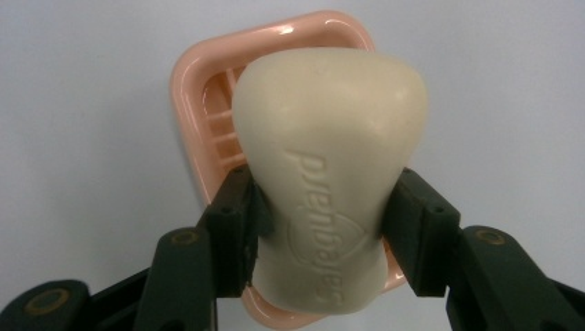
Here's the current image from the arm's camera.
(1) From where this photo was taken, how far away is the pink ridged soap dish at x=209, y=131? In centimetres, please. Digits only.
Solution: 12.9
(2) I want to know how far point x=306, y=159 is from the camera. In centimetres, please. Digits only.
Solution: 7.7
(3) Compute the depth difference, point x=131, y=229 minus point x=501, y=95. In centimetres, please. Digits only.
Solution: -2.9
